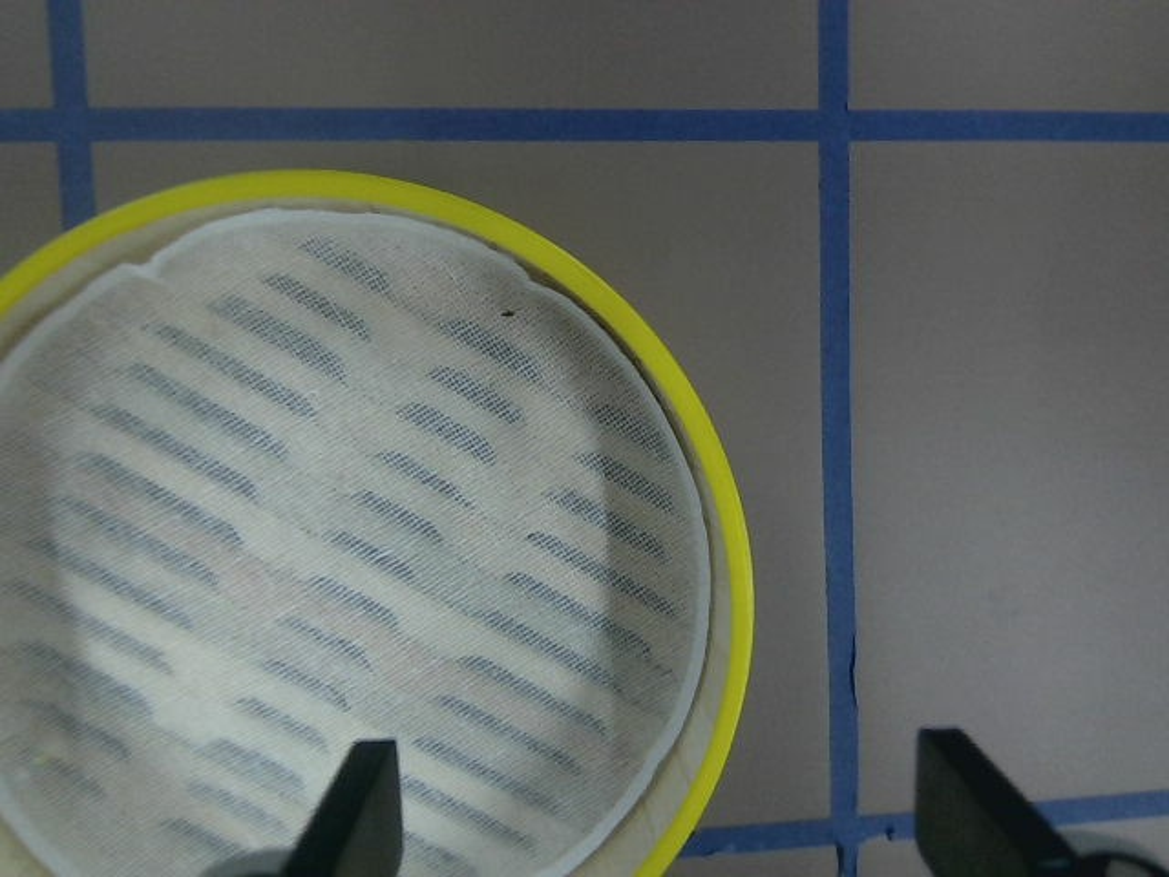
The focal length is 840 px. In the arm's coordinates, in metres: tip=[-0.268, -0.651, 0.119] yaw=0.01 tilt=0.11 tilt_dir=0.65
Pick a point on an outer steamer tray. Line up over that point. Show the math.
Outer steamer tray: pixel (347, 569)
Spot straight below the gripper: (602, 629)
Gap right in the picture: about -0.074 m
Gap up in the picture: about 0.020 m
Picture right, in the arm's axes = (cos(yaw), sin(yaw)) = (cos(0.01), sin(0.01)) = (1.000, 0.010)
Picture up, in the arm's axes = (-sin(yaw), cos(yaw)) = (-0.010, 1.000)
Move = gap right * picture right + gap up * picture up = -0.074 * (1.000, 0.010) + 0.020 * (-0.010, 1.000) = (-0.074, 0.019) m
New position = tip + move = (-0.268, -0.651) + (-0.074, 0.019) = (-0.342, -0.632) m
Length of the move = sqrt((-0.074)^2 + 0.019^2) = 0.076 m
Lined up already (within 0.02 m)? 0.076 >= 0.02, so no
